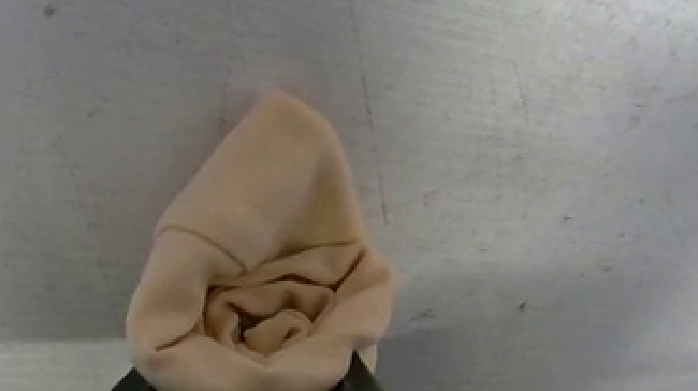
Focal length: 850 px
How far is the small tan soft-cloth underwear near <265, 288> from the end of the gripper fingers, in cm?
2 centimeters
